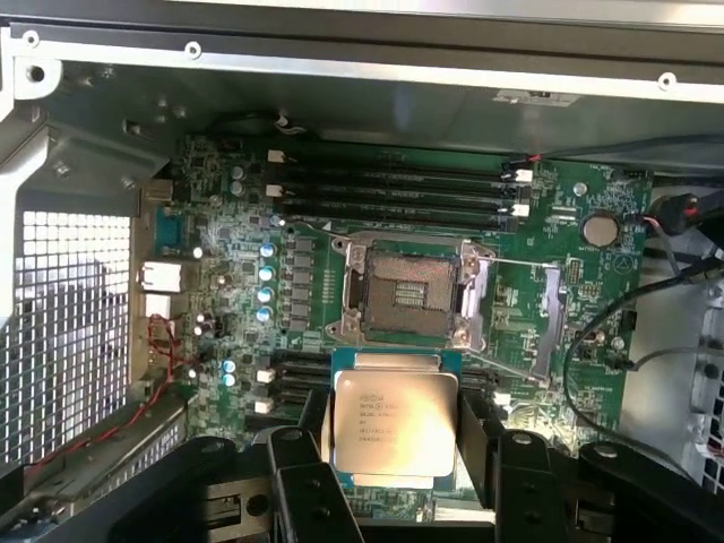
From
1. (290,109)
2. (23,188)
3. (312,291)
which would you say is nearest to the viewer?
(23,188)

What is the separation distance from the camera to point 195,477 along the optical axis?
90 millimetres

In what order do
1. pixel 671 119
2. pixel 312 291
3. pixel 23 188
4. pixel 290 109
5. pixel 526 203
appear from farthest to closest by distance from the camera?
pixel 312 291 > pixel 526 203 > pixel 290 109 > pixel 671 119 > pixel 23 188

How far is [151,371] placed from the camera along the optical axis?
0.934ft

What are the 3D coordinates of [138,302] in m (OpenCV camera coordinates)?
(-0.135, 0.016, 0.268)

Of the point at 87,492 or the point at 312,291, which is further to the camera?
the point at 312,291

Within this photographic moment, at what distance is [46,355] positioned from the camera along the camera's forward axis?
0.194m

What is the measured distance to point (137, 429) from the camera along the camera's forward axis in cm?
25.7

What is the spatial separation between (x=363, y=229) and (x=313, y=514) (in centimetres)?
22.4

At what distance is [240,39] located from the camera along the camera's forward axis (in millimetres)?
132

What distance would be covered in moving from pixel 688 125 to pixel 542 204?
97 mm

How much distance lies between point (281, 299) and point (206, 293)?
0.051 metres

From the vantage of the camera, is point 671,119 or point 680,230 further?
point 680,230

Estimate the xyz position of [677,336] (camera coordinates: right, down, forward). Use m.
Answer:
(0.213, 0.040, 0.297)

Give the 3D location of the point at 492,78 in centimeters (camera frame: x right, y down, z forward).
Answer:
(3.8, -5.7, 12.8)

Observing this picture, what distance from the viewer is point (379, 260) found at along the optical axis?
0.284m

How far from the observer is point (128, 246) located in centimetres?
25.7

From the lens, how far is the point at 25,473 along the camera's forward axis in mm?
178

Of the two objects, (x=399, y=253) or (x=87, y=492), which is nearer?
(x=87, y=492)

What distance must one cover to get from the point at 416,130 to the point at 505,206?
0.247 ft

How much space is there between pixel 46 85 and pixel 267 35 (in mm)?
72

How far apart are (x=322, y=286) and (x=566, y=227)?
6.29 inches

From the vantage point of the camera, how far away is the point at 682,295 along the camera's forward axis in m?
0.294
